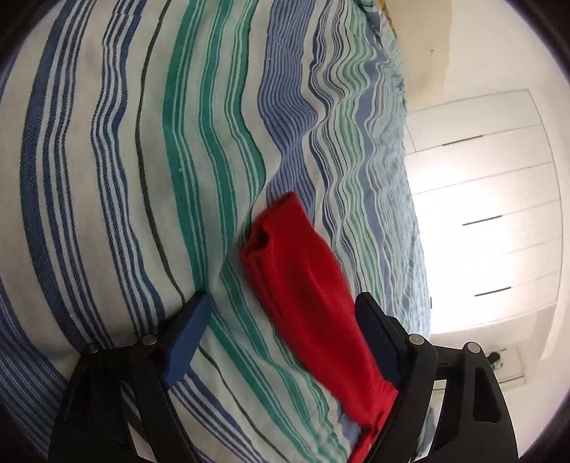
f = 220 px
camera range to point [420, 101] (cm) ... 96
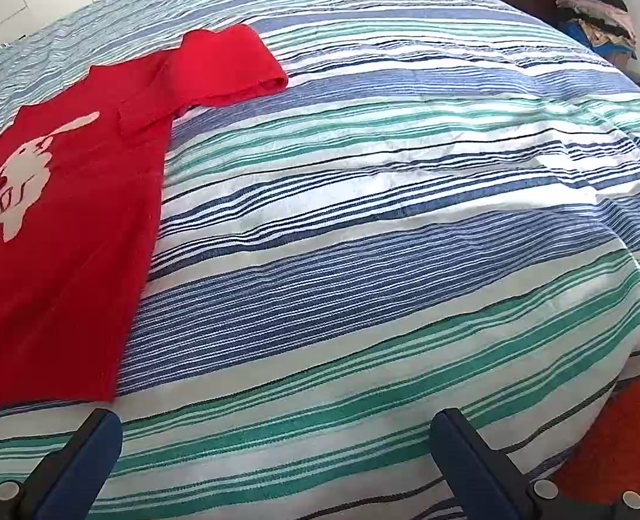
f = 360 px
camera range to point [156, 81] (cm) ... 33
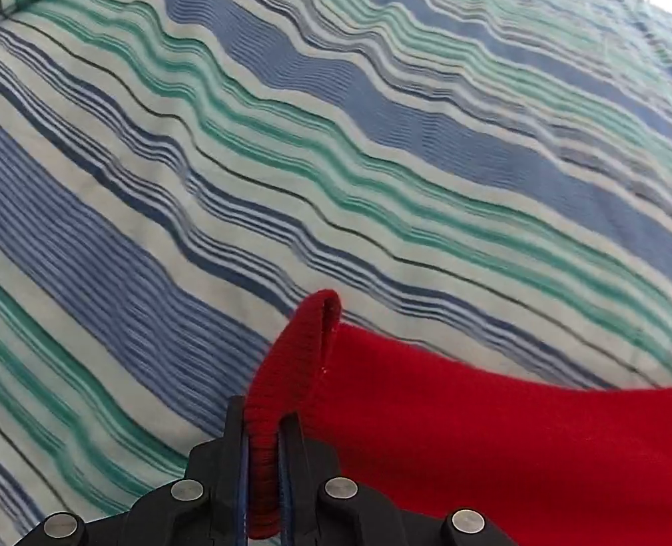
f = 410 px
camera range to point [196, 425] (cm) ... 15
